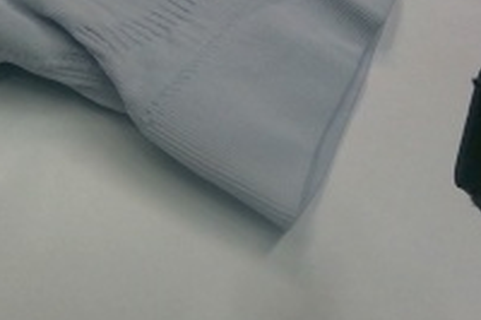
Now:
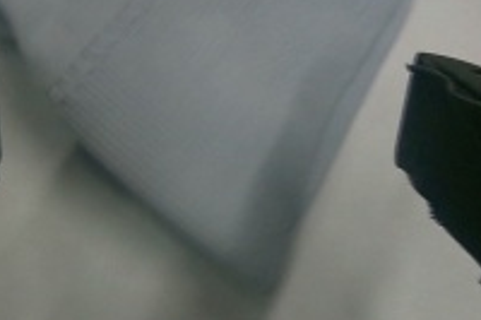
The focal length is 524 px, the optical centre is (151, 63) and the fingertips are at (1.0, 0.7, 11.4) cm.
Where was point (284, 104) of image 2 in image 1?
[288, 127]
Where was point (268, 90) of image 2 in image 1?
[276, 119]
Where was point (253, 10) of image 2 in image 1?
[259, 76]
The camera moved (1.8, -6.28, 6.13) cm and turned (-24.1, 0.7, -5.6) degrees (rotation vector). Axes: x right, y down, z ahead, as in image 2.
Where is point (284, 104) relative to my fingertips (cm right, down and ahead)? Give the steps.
Same point in image 1: (288, 127)
Lens distortion: small
With the camera's turn undone = (288, 127) rotated by (24.1, -0.7, 5.6) degrees = (290, -84)
Disparity in y = -84 - 104 = -188 px
Pixels from centre = -84 - 63 = -147 px
Depth = (focal length × move down - pixels from centre × move ahead) / disparity = (524 × (-6.28) - (-147) × 6.13) / (-188) = (-3290.72 - (-901.11)) / (-188) = -2389.61 / (-188) = 12.7 cm
Right of the camera = (x - centre x) × depth / focal length = (284 - 151) × 12.7 / 524 = 3.2 cm
Down from the camera = (y - centre y) × depth / focal length = (104 - 63) × 12.7 / 524 = 1.0 cm
Offset = (right, down, depth) - fingertips = (3.2, 1.0, 12.7) - (1.0, 0.7, 11.4) = (2.2, 0.3, 1.3) cm
Would closing now pinch that exact spot? maybe
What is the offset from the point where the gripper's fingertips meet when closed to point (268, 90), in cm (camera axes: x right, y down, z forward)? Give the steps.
Same point in image 1: (276, 119)
Lens distortion: small
With the camera's turn undone = (276, 119) rotated by (24.1, -0.7, 5.6) degrees = (279, -94)
Disparity in y = -94 - 90 = -184 px
Pixels from centre = -94 - 63 = -157 px
Depth = (focal length × move down - pixels from centre × move ahead) / disparity = (524 × (-6.28) - (-157) × 6.13) / (-184) = (-3290.72 - (-962.41)) / (-184) = -2328.31 / (-184) = 12.7 cm
Right of the camera = (x - centre x) × depth / focal length = (268 - 151) × 12.7 / 524 = 2.8 cm
Down from the camera = (y - centre y) × depth / focal length = (90 - 63) × 12.7 / 524 = 0.7 cm
Offset = (right, down, depth) - fingertips = (2.8, 0.7, 12.7) - (1.0, 0.7, 11.4) = (1.8, 0.0, 1.3) cm
Would closing now pinch that exact spot? maybe
